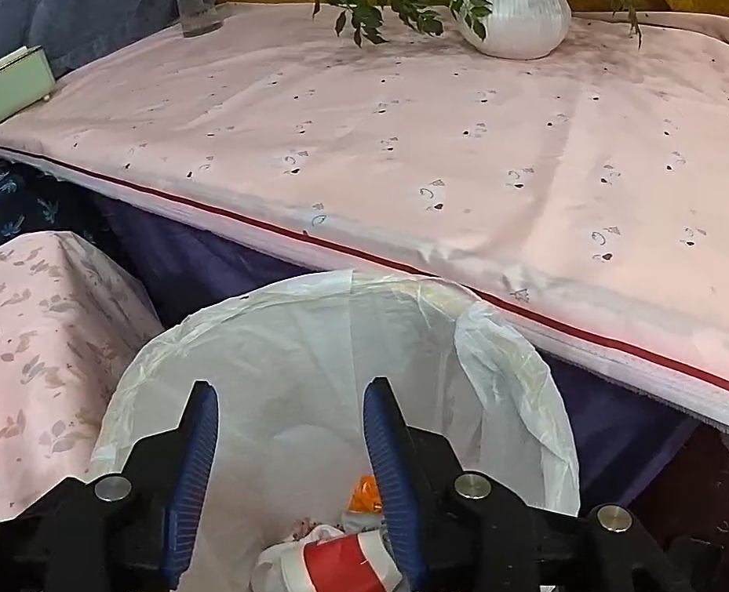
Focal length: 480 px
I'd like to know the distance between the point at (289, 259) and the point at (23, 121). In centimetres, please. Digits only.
69.5
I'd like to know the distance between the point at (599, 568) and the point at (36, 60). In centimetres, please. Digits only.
107.4
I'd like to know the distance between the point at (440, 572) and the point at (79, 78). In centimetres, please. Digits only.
110.4
